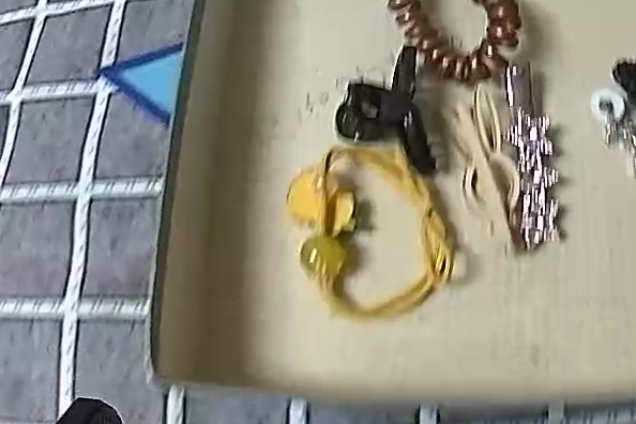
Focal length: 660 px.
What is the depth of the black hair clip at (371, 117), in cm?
20.9
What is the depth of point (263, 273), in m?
0.20
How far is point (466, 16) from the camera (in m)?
0.23
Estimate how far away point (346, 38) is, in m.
0.23
